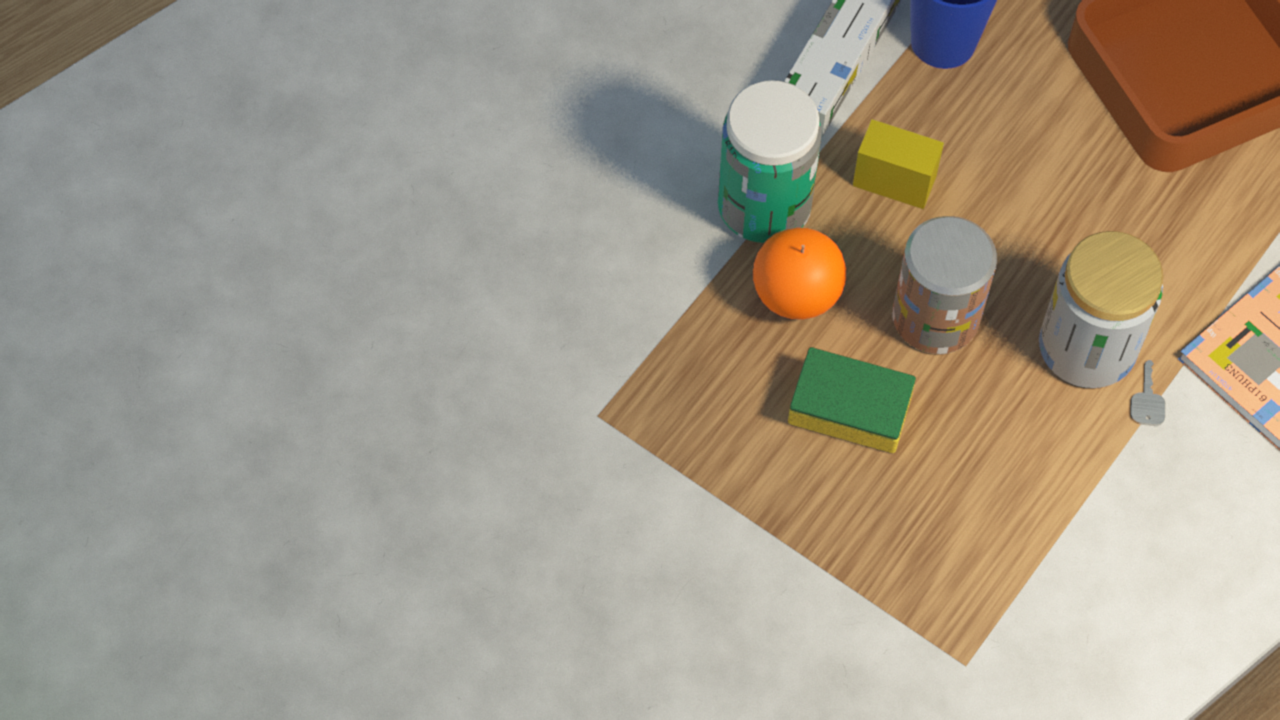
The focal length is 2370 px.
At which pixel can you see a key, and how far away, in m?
[1148,402], 1.970 m

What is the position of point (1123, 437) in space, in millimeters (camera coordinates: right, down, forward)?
(399, 64, 1959)

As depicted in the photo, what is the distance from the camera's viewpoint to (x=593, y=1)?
2.159m

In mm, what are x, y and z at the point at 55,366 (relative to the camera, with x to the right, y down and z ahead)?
(-488, 5, 1984)

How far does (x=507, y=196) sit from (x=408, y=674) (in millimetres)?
443

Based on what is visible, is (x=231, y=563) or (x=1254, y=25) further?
(x=1254, y=25)

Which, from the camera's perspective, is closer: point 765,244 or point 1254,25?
point 765,244

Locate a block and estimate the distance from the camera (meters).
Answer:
(897, 164), 2.015 meters

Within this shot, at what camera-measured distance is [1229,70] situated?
2124mm

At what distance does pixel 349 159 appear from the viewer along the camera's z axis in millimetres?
2079

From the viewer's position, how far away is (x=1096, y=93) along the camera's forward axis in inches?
83.26

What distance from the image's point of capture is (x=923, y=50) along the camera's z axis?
211.2 cm

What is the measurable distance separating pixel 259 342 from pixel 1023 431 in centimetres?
64.2

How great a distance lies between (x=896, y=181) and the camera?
6.683 feet

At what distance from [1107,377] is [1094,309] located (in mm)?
107

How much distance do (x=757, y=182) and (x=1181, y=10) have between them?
47.6 cm

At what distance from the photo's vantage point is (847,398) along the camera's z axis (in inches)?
76.31

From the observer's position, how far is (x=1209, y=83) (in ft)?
6.948
